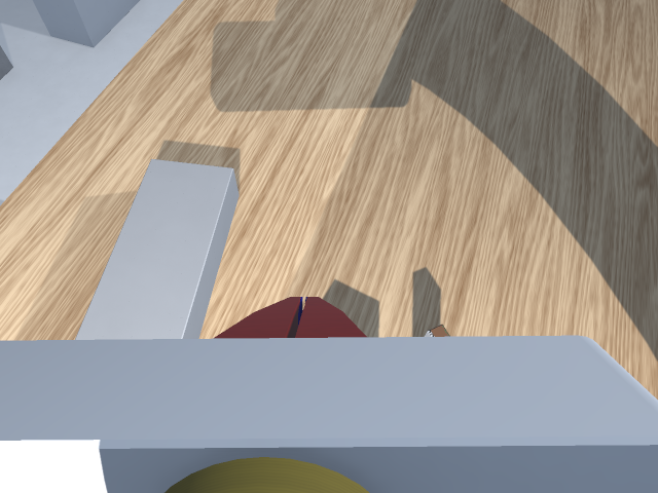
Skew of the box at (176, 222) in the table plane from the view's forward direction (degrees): 4
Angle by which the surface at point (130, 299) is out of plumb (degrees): 90
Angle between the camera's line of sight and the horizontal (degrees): 58
